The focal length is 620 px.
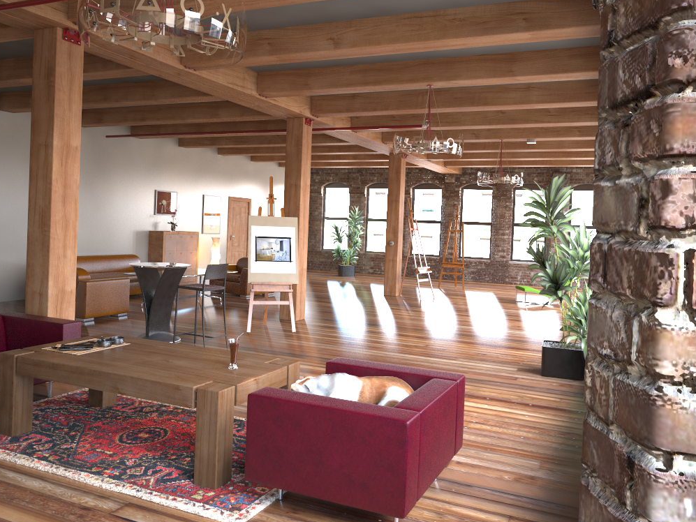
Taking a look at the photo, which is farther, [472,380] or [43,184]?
[472,380]

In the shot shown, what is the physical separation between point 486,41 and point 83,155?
8.74 m

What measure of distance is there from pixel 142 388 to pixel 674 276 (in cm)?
336

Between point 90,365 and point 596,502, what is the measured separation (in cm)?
359

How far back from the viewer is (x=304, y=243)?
950cm

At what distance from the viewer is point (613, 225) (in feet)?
2.47

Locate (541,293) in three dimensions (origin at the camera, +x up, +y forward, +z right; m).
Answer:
(-0.34, 6.47, 2.02)

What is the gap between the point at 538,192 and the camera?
16.9 metres

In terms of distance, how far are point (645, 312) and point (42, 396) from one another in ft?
17.2

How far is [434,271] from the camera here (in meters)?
18.0

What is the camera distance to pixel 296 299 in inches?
369

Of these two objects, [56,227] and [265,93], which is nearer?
[56,227]

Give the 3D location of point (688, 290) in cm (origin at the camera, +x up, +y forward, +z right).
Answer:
(-3, 64, 35)

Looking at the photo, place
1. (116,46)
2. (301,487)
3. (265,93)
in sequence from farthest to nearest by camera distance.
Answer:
1. (265,93)
2. (116,46)
3. (301,487)

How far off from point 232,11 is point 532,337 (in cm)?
708

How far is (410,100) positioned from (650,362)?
821 centimetres

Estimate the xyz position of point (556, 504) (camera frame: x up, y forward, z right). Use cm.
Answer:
(-132, 342, 113)

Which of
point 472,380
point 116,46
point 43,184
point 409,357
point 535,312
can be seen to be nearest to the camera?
point 116,46

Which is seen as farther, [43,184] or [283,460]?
[43,184]

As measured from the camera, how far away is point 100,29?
318 cm

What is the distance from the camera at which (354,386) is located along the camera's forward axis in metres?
3.48

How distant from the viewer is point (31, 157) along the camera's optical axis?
17.7 feet

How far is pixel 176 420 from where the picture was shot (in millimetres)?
4501
